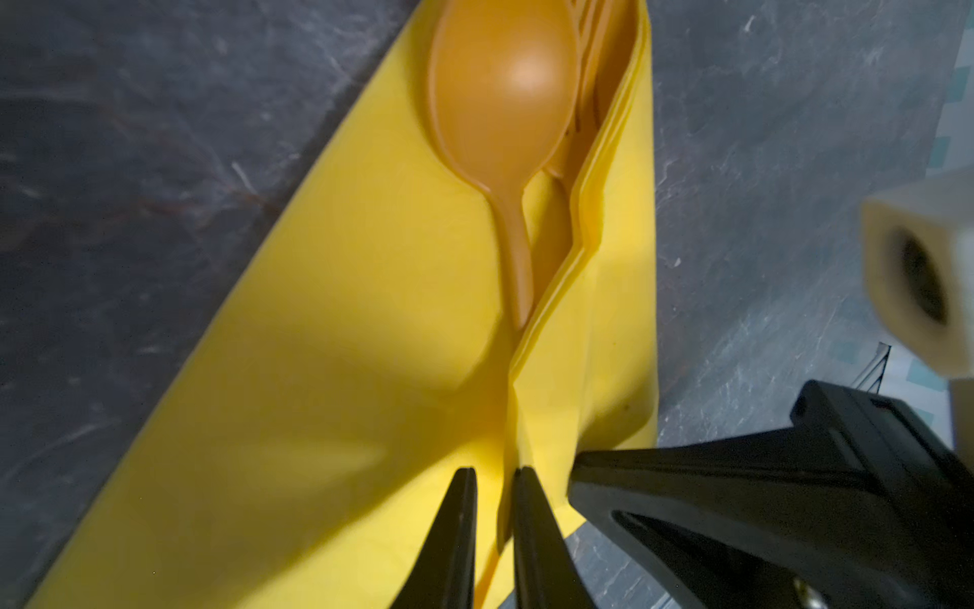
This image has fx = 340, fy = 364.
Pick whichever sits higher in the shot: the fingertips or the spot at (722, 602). The fingertips.
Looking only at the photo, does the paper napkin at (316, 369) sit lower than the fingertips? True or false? False.
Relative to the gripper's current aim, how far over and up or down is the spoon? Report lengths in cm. 0.4 right and 9.2 up
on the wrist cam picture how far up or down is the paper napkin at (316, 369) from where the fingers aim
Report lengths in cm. 3.7 up
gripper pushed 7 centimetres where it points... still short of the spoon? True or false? False.
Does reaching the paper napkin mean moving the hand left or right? left
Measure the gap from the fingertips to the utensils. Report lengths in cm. 10.5
